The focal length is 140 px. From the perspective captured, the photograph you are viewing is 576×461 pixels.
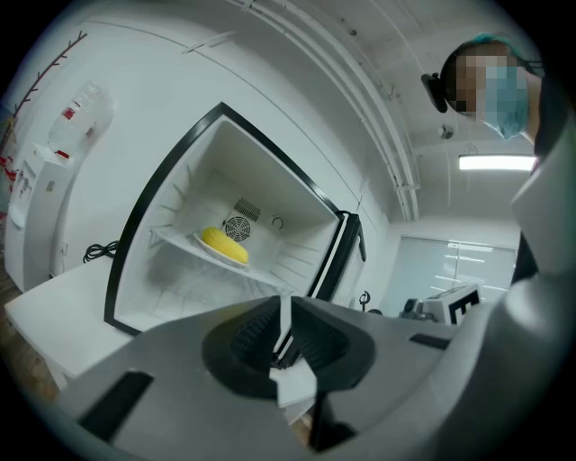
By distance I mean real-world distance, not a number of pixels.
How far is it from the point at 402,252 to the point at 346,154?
7.645 feet

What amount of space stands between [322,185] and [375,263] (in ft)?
6.425

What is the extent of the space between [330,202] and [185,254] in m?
0.442

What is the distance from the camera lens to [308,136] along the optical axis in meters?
1.105

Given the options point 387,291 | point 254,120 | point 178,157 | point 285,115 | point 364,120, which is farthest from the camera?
point 387,291

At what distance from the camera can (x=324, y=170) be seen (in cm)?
125.1

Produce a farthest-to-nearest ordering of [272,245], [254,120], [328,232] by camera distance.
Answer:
[254,120] → [272,245] → [328,232]

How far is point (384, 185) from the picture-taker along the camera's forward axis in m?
2.100

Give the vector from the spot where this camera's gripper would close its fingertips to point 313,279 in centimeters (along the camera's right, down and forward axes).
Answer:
(5.9, 7.7, 22.8)

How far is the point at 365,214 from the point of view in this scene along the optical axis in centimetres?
180.1

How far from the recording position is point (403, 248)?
230.2 centimetres

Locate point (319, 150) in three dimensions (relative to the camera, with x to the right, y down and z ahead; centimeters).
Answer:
(30.1, -76.7, 119.1)

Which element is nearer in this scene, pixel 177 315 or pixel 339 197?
pixel 177 315

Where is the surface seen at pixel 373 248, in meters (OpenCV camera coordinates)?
(1.492, 0.335, 2.116)

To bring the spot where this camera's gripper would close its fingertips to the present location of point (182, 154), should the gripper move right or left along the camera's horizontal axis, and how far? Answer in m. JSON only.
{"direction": "left", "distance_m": 0.173}

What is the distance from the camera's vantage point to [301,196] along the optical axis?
0.344 meters

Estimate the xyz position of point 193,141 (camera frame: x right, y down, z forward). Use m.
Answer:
(-0.152, -0.143, 0.171)

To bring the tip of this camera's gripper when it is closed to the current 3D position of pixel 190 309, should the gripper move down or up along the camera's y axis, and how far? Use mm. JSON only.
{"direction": "down", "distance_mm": 153}

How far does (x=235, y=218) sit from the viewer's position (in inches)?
16.40

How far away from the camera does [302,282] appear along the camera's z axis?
0.353m

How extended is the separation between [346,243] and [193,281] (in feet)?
1.516

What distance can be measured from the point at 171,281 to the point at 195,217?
206 mm

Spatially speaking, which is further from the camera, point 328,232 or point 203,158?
point 328,232

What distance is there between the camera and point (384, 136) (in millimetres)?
1169

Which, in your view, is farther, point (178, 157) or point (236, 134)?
point (236, 134)

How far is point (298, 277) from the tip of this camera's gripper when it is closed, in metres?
0.276

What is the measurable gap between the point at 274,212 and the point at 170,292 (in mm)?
418
